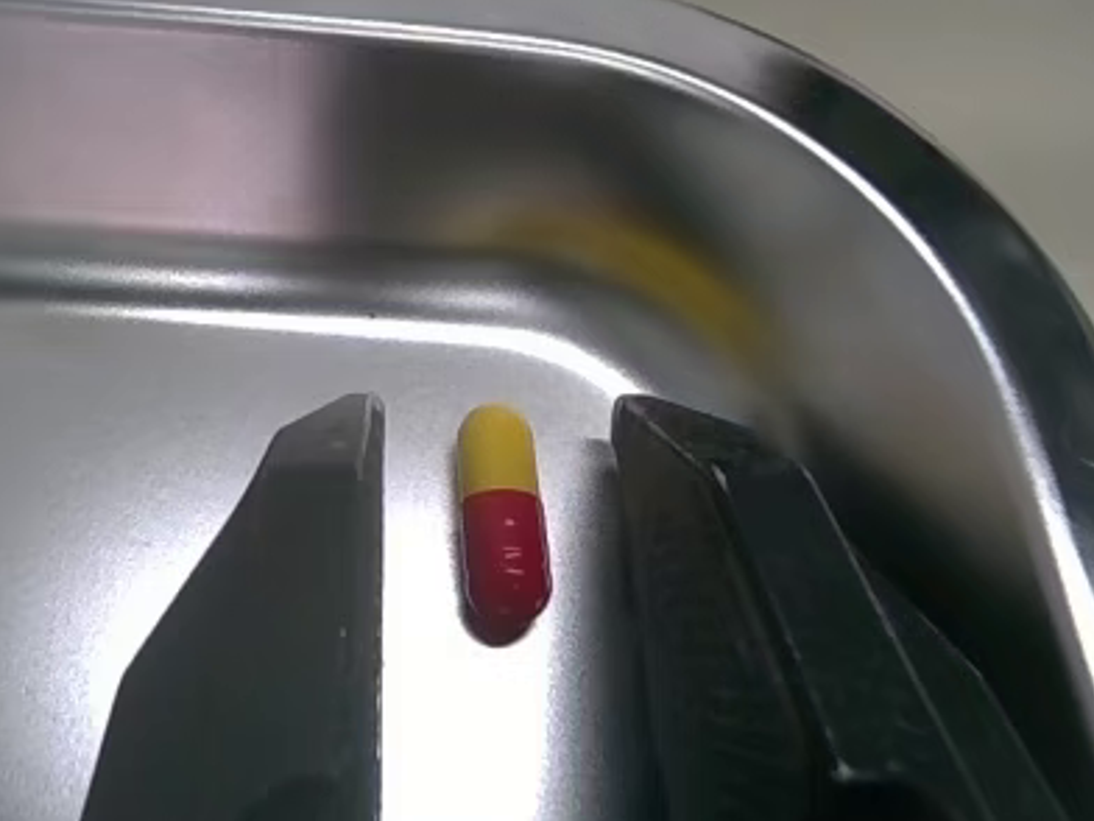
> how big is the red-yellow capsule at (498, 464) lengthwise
2 centimetres.
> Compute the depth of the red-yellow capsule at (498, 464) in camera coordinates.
10 centimetres.
